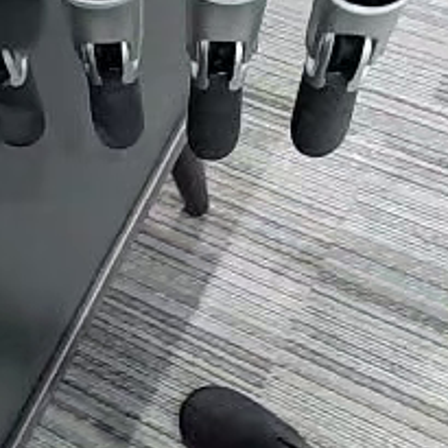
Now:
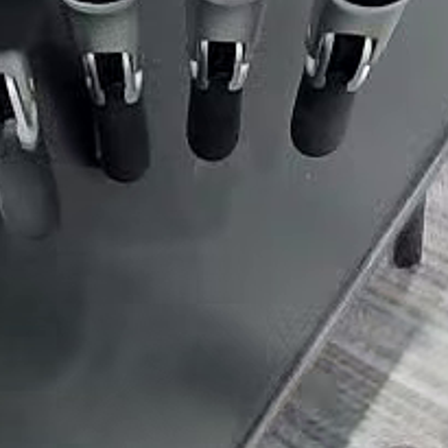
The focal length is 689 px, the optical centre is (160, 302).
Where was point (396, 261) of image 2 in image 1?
[187, 211]
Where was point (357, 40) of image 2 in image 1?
on the gripper
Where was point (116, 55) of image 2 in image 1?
on the gripper
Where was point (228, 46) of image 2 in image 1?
on the gripper
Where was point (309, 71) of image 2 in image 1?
on the gripper
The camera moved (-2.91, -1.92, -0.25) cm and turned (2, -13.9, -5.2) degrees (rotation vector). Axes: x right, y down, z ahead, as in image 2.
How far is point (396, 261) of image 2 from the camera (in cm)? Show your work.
In image 1: (187, 211)
Lens distortion: small
Without the rotation = (187, 211) rotated by (-2, 13.9, 5.2) degrees = (366, 243)
Disparity in x = 366 - 396 = -30 px
Pixels from centre = 366 - 160 = 206 px
Depth = (focal length * move right - pixels from centre * move ahead) / disparity = (689 * (-2.91) - 206 * (-0.25)) / (-30) = (-2004.99 - (-51.5)) / (-30) = -1953.49 / (-30) = 65.1 cm
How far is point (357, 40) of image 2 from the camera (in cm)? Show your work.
In image 1: it moves with the camera, so can't triangulate
Depth by eye ~ 13.0 cm
